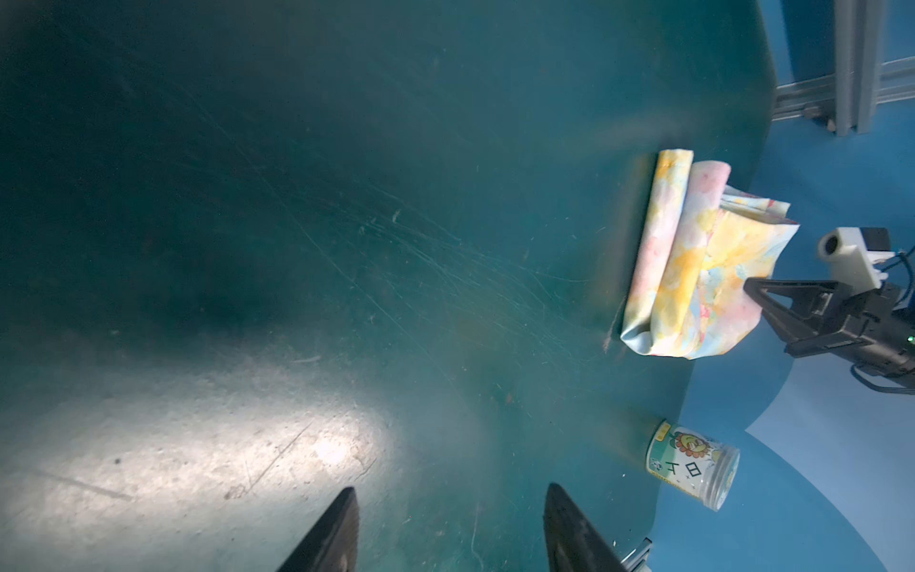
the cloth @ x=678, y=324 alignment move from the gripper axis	right by 21.2 cm / down by 6.9 cm
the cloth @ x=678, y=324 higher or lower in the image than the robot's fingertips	higher
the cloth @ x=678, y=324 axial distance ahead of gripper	19.5 cm
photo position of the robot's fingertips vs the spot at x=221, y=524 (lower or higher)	higher
